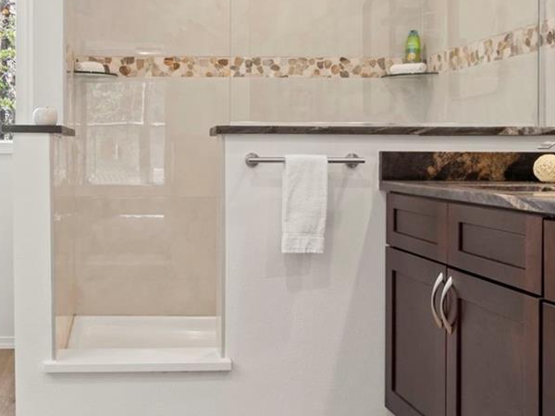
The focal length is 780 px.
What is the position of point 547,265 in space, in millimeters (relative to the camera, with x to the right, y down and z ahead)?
(575, 122, 1785)

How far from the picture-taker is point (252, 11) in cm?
357

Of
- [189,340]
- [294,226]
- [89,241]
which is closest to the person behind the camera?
[294,226]

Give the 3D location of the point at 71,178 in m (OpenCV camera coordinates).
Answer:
(-0.94, -0.13, 3.47)

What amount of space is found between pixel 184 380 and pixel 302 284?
523 millimetres

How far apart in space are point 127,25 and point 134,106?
40 cm

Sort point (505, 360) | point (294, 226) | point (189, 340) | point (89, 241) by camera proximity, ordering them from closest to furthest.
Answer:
1. point (505, 360)
2. point (294, 226)
3. point (189, 340)
4. point (89, 241)

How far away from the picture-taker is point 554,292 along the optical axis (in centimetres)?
176

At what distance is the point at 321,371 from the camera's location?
9.06ft

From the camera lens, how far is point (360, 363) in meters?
2.78

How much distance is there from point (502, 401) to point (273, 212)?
1.01m

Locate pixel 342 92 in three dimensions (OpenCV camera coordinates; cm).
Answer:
(27, -50, 338)

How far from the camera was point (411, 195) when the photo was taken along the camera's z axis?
8.24ft

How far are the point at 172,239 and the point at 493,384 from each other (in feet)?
6.77

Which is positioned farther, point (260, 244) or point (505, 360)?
point (260, 244)

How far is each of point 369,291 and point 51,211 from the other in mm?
1128

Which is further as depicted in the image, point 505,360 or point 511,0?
point 511,0

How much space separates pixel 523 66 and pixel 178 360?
65.2 inches

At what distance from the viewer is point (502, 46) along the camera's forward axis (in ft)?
10.2

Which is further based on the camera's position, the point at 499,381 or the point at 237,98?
the point at 237,98

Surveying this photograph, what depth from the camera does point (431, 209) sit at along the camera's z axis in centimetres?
237

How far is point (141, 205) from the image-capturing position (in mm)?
3761

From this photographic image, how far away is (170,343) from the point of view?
120 inches
